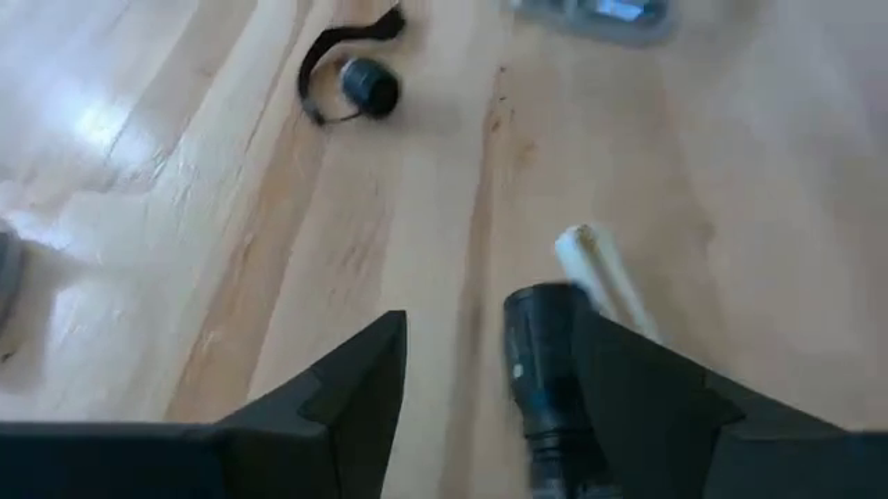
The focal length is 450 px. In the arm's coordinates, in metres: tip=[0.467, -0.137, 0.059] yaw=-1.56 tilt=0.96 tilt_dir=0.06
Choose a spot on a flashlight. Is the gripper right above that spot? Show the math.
Flashlight: at (544, 372)
Spot straight below the gripper: (489, 405)
Gap right in the picture ≈ 0.019 m
Gap up in the picture ≈ 0.005 m
Picture right, in the arm's axes = (cos(yaw), sin(yaw)) = (cos(-1.56), sin(-1.56)) = (0.011, -1.000)
Picture up, in the arm's axes = (-sin(yaw), cos(yaw)) = (1.000, 0.011)
Move = gap right × picture right + gap up × picture up = 0.019 × (0.011, -1.000) + 0.005 × (1.000, 0.011) = (0.005, -0.019) m
Target = tip + move = (0.467, -0.137) + (0.005, -0.019) = (0.472, -0.156) m
Length of the move = √(0.005² + (-0.019)²) = 0.01965 m
Lined up (within 0.02 m)? 0.01965 < 0.02, so yes
